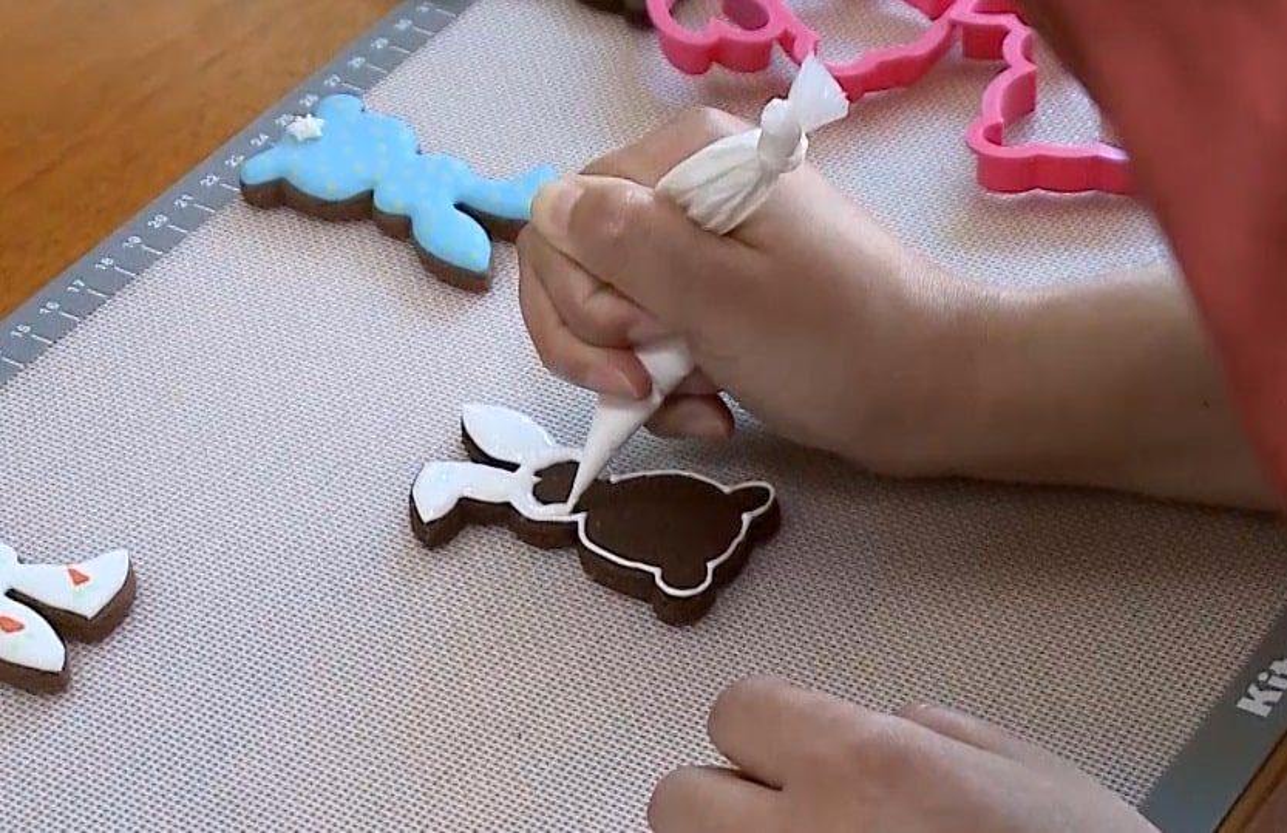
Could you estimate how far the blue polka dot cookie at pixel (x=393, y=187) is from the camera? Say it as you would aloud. seventy-seven centimetres
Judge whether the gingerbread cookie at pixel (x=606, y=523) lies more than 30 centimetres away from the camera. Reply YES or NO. YES
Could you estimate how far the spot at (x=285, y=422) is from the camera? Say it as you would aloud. seventy-one centimetres
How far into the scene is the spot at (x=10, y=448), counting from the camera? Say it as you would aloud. seventy-one centimetres
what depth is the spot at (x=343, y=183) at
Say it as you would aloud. seventy-seven centimetres
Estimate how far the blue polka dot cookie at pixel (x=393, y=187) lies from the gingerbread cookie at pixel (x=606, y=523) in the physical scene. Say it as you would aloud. fourteen centimetres
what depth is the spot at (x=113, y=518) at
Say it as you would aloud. sixty-nine centimetres
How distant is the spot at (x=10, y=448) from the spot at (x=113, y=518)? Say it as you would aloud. four centimetres
